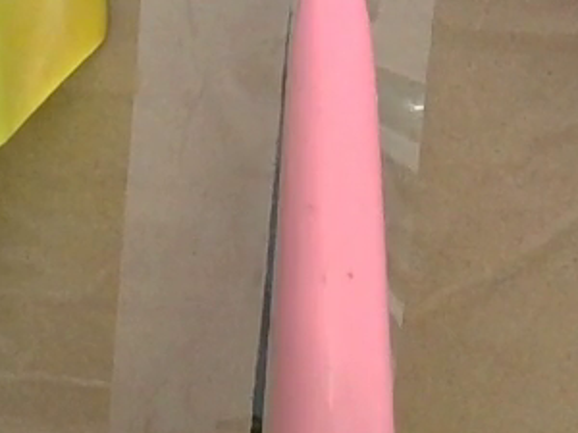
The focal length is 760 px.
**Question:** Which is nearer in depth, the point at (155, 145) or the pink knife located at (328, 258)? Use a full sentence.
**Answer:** Between the point at (155, 145) and the pink knife located at (328, 258), the one that comes first in depth is the pink knife located at (328, 258).

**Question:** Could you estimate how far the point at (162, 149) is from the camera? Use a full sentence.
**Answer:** The point at (162, 149) is at a depth of 118 mm.

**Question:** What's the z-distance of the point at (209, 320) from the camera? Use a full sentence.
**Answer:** Looking through the camera, the point at (209, 320) is about 117 mm away.

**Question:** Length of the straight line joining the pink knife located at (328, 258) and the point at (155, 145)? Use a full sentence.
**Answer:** From the pink knife located at (328, 258) to the point at (155, 145) it is 53 mm.

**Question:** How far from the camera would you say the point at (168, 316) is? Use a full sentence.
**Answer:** The distance between the lens and the point at (168, 316) is 117 mm.

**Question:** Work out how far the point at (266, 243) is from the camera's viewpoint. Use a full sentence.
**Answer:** Measured from the camera, the point at (266, 243) is 117 mm away.

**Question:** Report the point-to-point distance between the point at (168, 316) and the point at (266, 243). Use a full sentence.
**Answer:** The Euclidean distance from the point at (168, 316) to the point at (266, 243) measures 19 mm.

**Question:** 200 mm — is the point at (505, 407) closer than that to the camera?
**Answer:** yes

